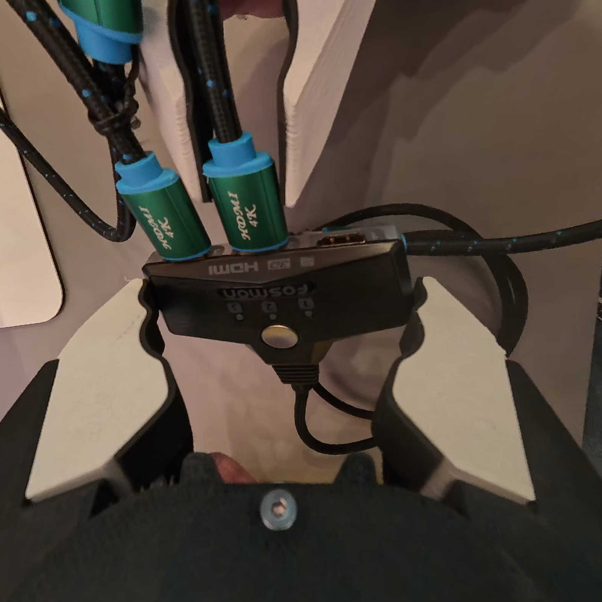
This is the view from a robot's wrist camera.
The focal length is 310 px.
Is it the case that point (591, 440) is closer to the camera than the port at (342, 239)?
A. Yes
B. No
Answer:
B
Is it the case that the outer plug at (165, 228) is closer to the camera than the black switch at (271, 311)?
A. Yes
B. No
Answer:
A
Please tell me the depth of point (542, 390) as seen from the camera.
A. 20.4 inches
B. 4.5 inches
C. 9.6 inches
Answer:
C
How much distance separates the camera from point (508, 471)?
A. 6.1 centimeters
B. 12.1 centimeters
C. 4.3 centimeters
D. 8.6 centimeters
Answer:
A
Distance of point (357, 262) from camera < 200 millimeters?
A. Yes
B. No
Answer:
A
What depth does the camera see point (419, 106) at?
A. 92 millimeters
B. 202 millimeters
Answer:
B
